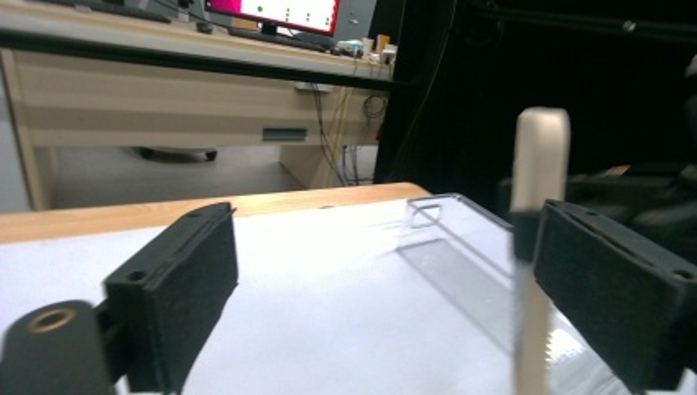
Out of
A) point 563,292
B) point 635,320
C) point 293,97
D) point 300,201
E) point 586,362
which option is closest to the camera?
point 635,320

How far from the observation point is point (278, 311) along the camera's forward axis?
1.102 ft

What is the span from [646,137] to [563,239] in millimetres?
1179

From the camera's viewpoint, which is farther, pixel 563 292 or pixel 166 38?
pixel 166 38

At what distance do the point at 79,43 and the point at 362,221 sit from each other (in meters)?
0.849

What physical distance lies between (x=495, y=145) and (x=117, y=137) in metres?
1.412

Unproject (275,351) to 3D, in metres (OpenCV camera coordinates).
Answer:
(-0.061, 0.128, 0.295)

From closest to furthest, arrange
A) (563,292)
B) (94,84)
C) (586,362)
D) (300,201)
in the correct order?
(563,292)
(586,362)
(300,201)
(94,84)

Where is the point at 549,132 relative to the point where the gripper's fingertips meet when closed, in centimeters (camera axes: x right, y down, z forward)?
(7.1, -3.4, 3.0)

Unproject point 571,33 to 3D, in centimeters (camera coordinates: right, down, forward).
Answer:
(69.1, -51.0, 110.2)

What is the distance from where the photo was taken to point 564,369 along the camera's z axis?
0.332m

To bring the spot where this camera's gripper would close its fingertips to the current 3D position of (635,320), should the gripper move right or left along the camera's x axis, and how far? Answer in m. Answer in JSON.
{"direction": "right", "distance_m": 0.044}

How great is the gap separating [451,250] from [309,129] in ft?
4.157

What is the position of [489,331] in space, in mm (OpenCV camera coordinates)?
(144, 138, 365)

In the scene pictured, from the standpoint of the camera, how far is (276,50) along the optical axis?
4.621 ft

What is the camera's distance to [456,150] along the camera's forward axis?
62.78 inches

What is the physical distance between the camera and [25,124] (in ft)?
3.700

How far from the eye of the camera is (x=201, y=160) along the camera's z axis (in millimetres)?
2105

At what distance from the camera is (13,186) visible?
1.169 metres

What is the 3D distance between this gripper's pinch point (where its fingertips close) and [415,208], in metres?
0.339

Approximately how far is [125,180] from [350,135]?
3.685ft

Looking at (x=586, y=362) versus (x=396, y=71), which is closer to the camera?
(x=586, y=362)

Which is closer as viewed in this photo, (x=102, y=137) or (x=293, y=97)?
(x=102, y=137)

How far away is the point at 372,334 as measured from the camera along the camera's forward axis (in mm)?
333

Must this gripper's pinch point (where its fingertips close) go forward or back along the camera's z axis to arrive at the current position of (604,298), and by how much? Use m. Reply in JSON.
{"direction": "back", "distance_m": 0.039}

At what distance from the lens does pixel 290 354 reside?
296mm
